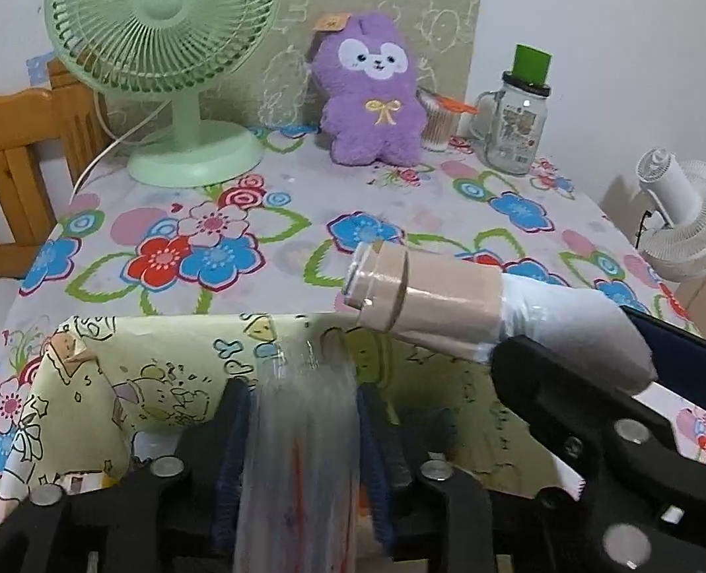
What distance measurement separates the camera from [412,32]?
20.43 inches

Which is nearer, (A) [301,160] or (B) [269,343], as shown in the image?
(B) [269,343]

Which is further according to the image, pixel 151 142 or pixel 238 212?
pixel 151 142

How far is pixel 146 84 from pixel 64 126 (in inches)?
10.23

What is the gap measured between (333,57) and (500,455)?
0.476 m

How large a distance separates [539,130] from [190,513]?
598 mm

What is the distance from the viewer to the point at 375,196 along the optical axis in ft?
1.458

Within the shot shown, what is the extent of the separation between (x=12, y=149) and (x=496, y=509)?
2.341ft

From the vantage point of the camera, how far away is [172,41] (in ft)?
0.914

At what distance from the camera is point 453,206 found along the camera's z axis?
17.82 inches

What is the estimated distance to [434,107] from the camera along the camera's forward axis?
1.731 ft

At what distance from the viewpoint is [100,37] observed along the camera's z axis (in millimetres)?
252

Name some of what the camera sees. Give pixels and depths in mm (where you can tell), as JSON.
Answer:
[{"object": "open box", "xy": [161, 360], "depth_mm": 158}, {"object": "glass jar", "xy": [514, 123]}, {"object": "green fan", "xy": [164, 43], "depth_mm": 277}, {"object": "purple plush", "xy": [372, 90], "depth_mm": 456}, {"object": "white fan", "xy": [689, 222]}]

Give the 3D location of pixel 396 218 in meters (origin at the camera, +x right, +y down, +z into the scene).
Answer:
(0.046, -0.070, 0.416)

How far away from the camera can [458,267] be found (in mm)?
101

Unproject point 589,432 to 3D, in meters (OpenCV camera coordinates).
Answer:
(0.048, 0.029, 0.068)

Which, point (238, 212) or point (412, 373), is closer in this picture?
point (412, 373)

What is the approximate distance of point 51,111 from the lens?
42.2cm
